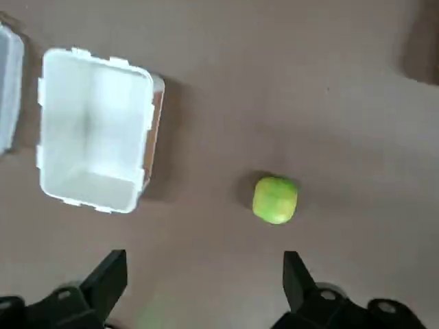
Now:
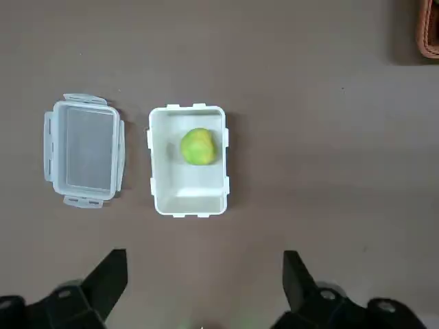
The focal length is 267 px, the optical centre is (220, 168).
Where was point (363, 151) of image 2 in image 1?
[330, 173]
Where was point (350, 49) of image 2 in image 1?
[353, 38]
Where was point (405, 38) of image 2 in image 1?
[427, 42]
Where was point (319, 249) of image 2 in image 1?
[248, 271]
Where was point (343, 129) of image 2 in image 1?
[314, 141]
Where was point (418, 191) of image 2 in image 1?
[377, 234]
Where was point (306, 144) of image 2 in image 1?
[264, 148]
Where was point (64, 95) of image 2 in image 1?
out of view
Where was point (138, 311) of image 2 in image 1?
[24, 289]
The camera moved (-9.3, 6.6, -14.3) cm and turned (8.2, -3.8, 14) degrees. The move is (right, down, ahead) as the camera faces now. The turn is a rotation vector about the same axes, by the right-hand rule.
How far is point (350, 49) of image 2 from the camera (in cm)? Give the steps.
In image 1: (353, 38)
Lens distortion: small
Corrected for the turn = (353, 38) rotated by (-8.2, 3.8, -14) degrees = (336, 50)
Parallax in x = 336 − 350 = -14 px
Pixels from centre = 336 − 220 = 116 px
Depth = (focal length × move right − pixels from centre × move ahead) ÷ parallax = (267 × (-9.3) − 116 × (-14.3)) ÷ (-14) = (-2483.1 − (-1658.8)) ÷ (-14) = -824.3 ÷ (-14) = 58.9 cm
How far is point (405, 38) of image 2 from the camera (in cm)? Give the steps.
In image 1: (427, 42)
Lens distortion: small
Corrected for the turn = (427, 42) rotated by (-8.2, 3.8, -14) degrees = (409, 34)
Parallax in x = 409 − 405 = 4 px, too small to triangulate
Depth by eye ≈ 57.4 cm
